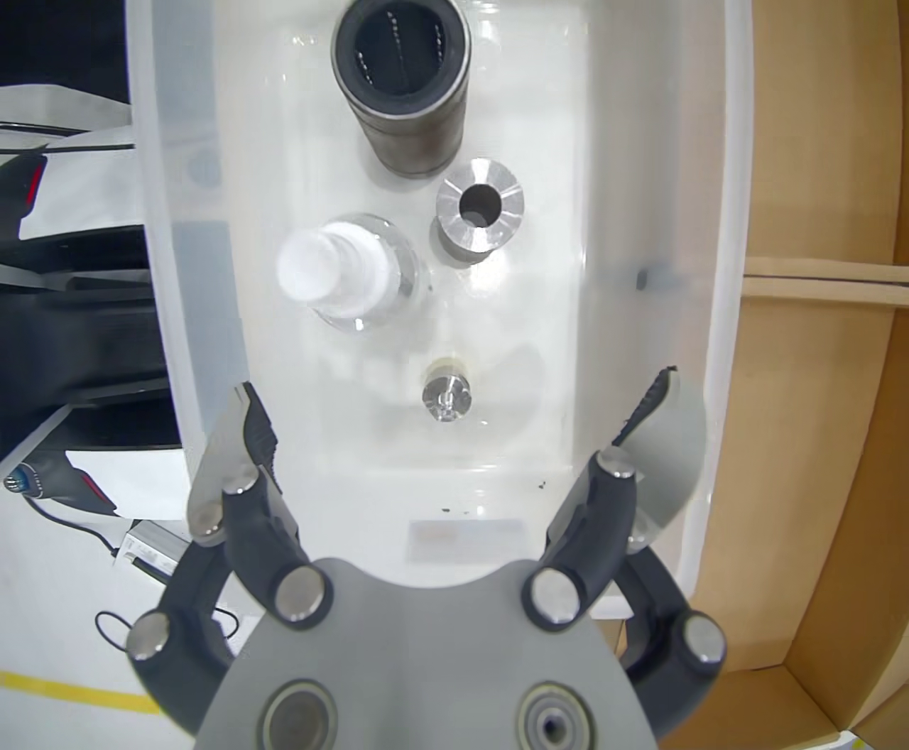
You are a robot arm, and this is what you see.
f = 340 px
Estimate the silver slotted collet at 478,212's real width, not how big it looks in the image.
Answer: Something like 1.5 in.
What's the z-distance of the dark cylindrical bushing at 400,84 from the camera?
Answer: It's about 6.0 in away.
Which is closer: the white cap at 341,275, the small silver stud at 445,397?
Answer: The white cap, it seems.
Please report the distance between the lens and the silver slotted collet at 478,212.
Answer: Estimated at 6.2 in.
